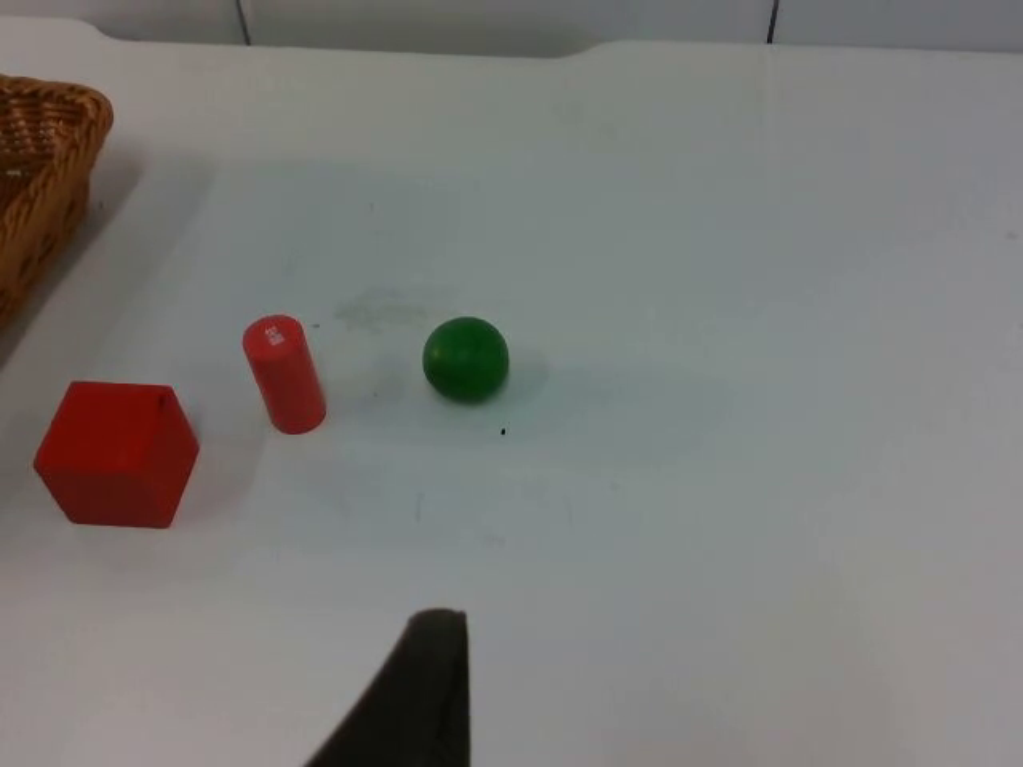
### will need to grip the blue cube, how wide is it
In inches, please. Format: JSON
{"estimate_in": null}

### Is the breadth of the cube smaller than 1 in? Format: JSON
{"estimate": false}

